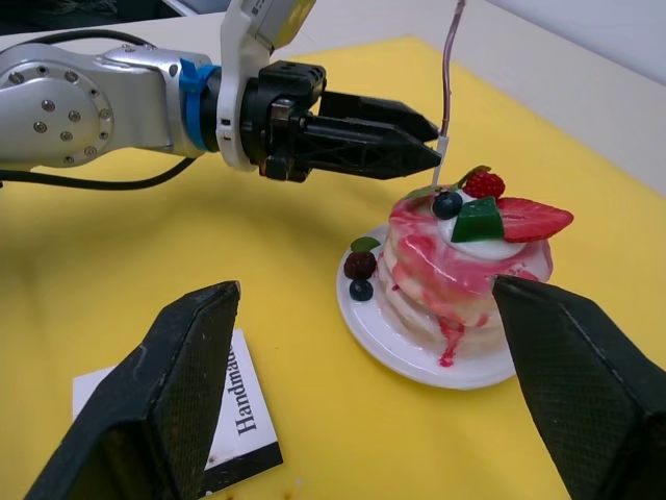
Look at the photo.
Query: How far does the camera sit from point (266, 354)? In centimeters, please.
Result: 22.6cm
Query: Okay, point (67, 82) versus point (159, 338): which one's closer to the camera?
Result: point (159, 338)
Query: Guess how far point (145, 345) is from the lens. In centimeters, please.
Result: 6.9cm
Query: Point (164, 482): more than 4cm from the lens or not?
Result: yep
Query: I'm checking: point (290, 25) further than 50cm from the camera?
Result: nope
